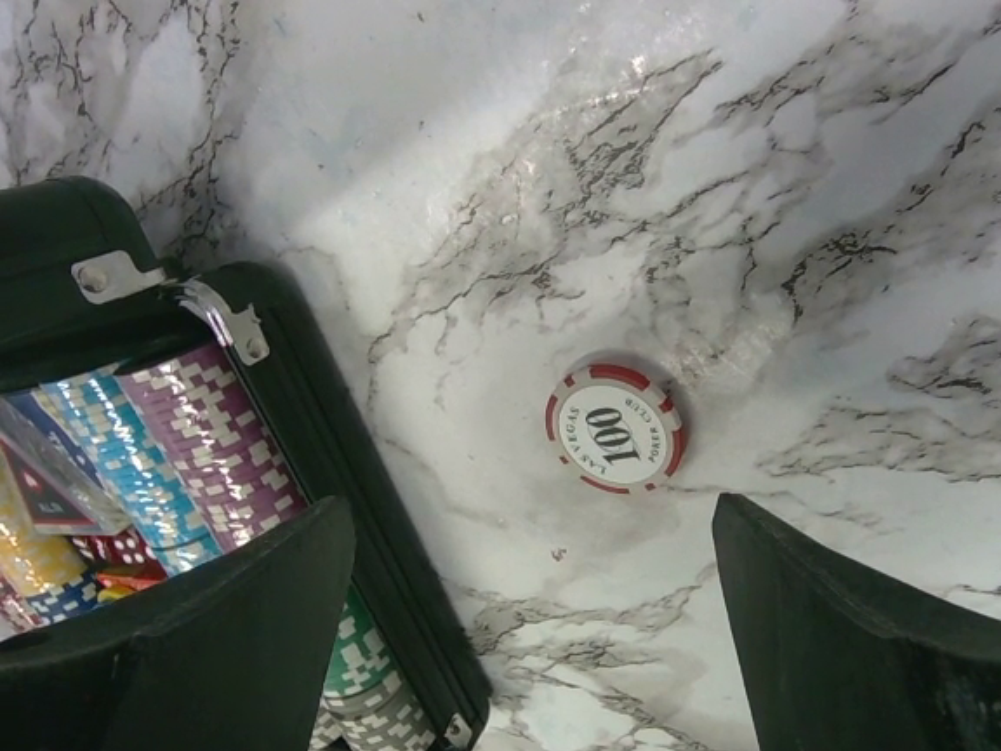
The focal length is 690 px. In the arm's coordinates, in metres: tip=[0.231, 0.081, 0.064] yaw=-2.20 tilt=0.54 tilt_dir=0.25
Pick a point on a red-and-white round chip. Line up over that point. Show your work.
Red-and-white round chip: pixel (612, 425)
Going straight down, the gripper lands at: (610, 411)
Offset right in the image ≈ 0.000 m
Offset up in the image ≈ -0.005 m
Image right, in the arm's axes = (cos(yaw), sin(yaw)) = (cos(-2.20), sin(-2.20)) = (-0.589, -0.808)
Image up, in the arm's axes = (-sin(yaw), cos(yaw)) = (0.808, -0.589)
Move = offset right × image right + offset up × image up = 0.000 × (-0.589, -0.808) + (-0.005) × (0.808, -0.589) = (-0.004, 0.003) m
New position = tip + move = (0.231, 0.081) + (-0.004, 0.003) = (0.227, 0.084) m
Distance to move = √((-0.004)² + 0.003²) = 0.005 m
Lined up to begin with (within 0.02 m)? 0.005 < 0.02, so yes
